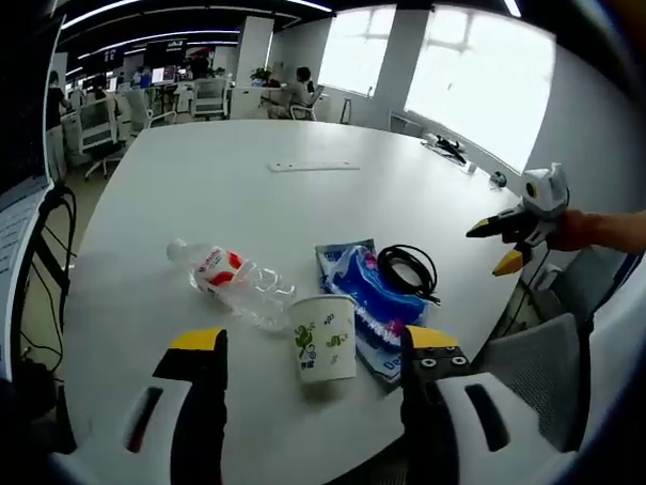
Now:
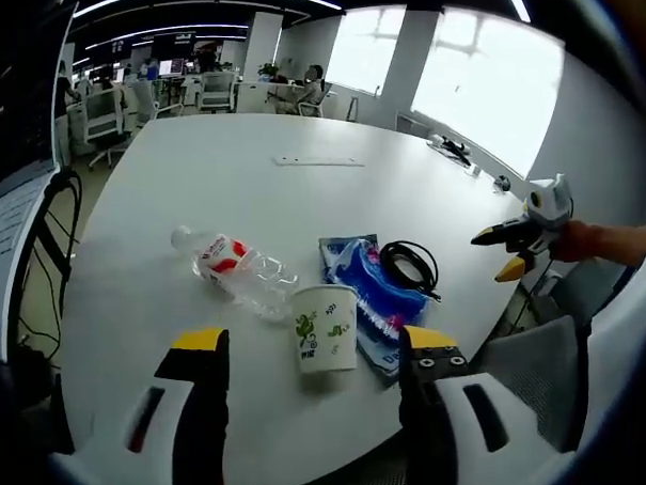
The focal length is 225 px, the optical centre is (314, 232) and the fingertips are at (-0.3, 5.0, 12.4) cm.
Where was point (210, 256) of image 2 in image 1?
[206, 269]
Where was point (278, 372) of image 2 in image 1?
[278, 381]
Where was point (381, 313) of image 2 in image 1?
[380, 319]
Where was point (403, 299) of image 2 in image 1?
[401, 305]
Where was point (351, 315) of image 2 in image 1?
[350, 324]
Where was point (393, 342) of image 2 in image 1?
[393, 348]
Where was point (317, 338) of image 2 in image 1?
[316, 348]
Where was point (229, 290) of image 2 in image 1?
[226, 302]
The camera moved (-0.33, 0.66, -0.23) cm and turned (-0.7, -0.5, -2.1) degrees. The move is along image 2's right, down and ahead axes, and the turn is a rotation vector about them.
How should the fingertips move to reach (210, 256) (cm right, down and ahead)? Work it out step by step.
Match in image 1: (206, 269)
Lens distortion: small
Without the rotation = (206, 269) rotated by (0.7, 0.5, 2.1) degrees = (207, 262)
Parallax in y = 262 − 256 = 6 px, too small to triangulate
Depth by eye ≈ 22.6 cm
Right of the camera ≈ -11.3 cm
Down from the camera ≈ 2.6 cm
Offset = (right, down, depth) − fingertips = (-11.3, 2.6, 22.6) − (-0.3, 5.0, 12.4) = (-11.0, -2.4, 10.2) cm
Between the fingers? no
